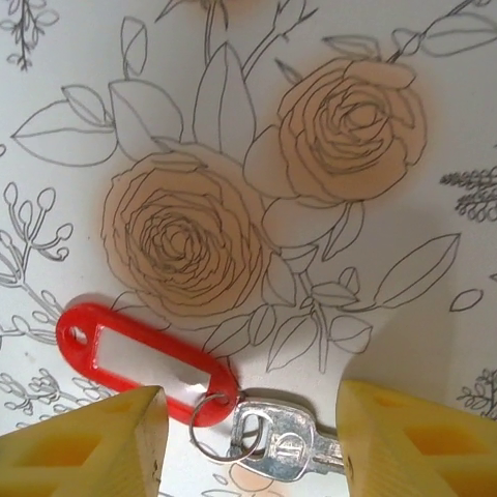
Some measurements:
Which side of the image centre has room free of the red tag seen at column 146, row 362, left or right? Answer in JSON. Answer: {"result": "right"}
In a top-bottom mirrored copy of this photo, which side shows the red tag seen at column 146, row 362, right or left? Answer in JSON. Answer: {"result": "left"}
